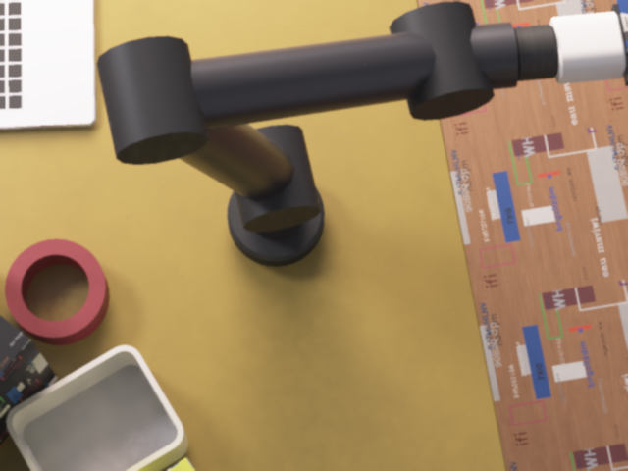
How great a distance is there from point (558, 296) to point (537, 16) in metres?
0.443

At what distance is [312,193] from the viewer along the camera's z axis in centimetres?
214.8

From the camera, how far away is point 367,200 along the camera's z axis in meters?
2.353

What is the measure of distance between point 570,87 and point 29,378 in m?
1.240

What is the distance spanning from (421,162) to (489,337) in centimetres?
74.1

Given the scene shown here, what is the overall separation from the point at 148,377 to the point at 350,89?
0.469 metres

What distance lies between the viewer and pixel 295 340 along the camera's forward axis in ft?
7.593

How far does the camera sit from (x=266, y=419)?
2293mm

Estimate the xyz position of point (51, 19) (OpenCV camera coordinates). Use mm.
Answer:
(-305, -252, 2394)

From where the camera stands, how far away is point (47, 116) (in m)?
2.366

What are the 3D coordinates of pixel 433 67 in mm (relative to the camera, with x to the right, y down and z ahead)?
(114, -160, 1959)

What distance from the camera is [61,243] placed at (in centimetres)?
229.2

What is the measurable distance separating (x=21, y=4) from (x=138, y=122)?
2.144 ft

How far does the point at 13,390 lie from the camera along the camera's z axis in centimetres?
216.4

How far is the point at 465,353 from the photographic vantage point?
231.0cm

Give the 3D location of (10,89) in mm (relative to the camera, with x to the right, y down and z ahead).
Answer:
(-350, -168, 2372)

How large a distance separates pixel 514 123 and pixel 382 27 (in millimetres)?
767

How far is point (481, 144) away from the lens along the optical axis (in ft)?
10.253

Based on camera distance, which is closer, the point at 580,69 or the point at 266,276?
the point at 580,69

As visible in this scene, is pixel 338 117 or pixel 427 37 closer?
pixel 427 37
